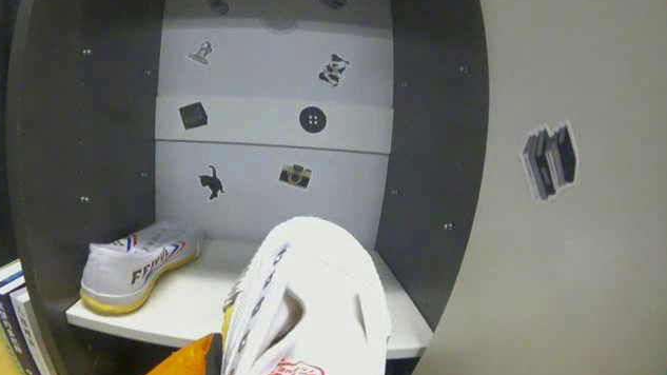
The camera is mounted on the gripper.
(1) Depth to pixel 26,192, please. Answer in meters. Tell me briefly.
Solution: From the viewpoint of this photo, pixel 26,192 is 0.176 m away.
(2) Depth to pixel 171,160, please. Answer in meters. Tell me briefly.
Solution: From the viewpoint of this photo, pixel 171,160 is 0.462 m away.
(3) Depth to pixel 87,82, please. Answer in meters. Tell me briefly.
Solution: From the viewpoint of this photo, pixel 87,82 is 0.245 m away.
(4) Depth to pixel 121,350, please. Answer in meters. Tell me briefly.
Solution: From the viewpoint of this photo, pixel 121,350 is 0.336 m away.
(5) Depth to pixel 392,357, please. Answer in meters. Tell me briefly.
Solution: From the viewpoint of this photo, pixel 392,357 is 0.270 m away.
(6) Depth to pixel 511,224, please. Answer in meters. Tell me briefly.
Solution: From the viewpoint of this photo, pixel 511,224 is 0.205 m away.
